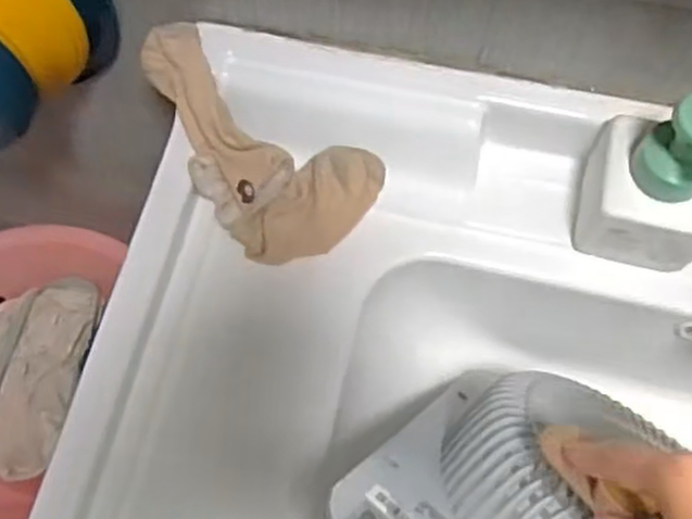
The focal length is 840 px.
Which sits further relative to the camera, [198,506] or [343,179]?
[343,179]

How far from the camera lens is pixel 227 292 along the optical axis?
58.7 centimetres

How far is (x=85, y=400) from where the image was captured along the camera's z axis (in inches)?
21.02

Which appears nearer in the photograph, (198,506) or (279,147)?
(198,506)

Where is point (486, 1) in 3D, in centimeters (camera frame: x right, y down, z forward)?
(8.9, -16.7, 53.7)

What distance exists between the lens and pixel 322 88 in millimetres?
601

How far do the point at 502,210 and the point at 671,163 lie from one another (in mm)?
140

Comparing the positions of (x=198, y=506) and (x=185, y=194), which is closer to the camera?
(x=198, y=506)

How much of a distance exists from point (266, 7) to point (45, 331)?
61.3 cm

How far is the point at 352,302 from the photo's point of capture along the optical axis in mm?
589

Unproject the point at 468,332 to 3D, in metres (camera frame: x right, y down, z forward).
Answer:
(0.099, 0.059, 0.697)

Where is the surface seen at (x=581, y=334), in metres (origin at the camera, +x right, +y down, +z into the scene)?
(0.193, 0.061, 0.709)

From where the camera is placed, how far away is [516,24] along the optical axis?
55.0 centimetres

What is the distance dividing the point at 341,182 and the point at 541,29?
16.8cm

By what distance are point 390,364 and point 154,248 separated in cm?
19.2

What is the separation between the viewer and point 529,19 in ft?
1.780

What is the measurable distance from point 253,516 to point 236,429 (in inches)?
2.22

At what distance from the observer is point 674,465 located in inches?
13.26

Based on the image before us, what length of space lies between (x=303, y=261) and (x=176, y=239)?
92 mm

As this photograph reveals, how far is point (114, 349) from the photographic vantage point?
552mm

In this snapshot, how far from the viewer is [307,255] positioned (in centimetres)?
59.7
